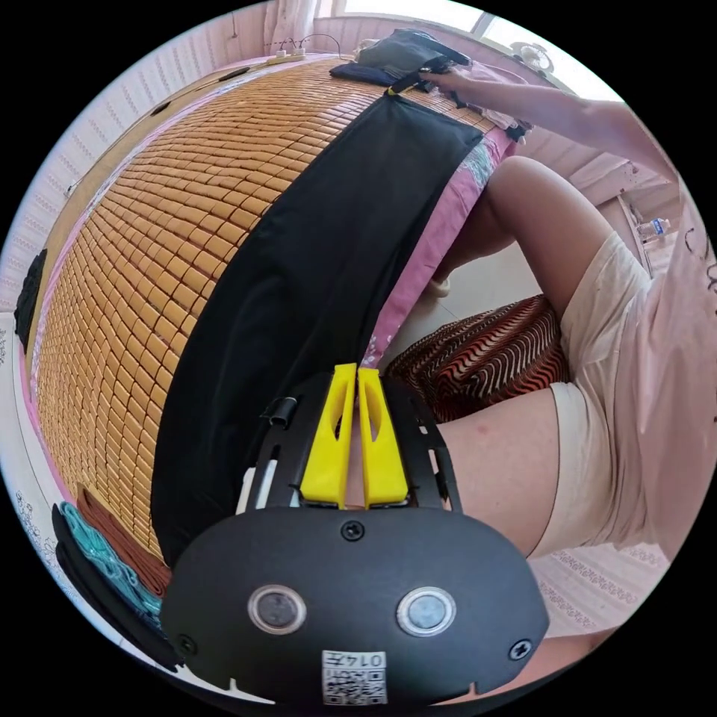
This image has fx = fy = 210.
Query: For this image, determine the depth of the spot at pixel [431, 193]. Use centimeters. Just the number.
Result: 22.4
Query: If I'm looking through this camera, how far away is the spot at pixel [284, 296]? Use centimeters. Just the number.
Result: 19.5
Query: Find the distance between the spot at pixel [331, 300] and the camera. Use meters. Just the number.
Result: 0.204
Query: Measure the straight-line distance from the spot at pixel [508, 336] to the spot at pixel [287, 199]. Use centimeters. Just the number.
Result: 36.9
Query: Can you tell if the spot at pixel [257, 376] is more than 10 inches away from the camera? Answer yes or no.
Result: No.
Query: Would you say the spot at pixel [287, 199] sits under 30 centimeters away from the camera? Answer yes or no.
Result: Yes.
